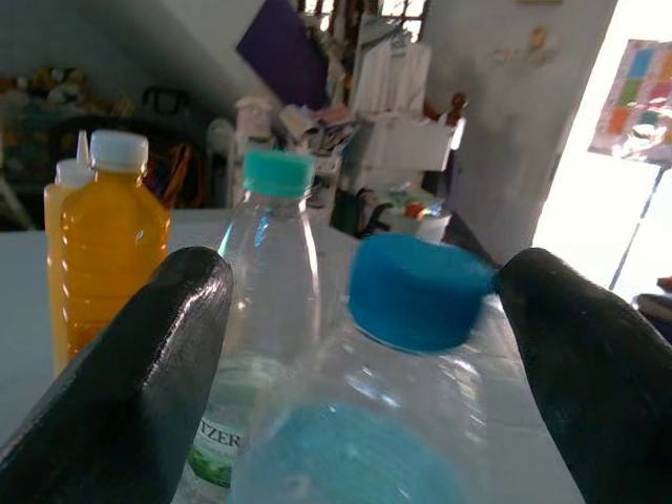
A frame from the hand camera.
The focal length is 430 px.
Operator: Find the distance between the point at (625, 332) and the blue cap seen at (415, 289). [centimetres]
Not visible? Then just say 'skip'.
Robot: 3.6 cm
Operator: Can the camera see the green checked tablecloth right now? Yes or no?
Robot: no
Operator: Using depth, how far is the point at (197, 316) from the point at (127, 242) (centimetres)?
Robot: 19.8 cm
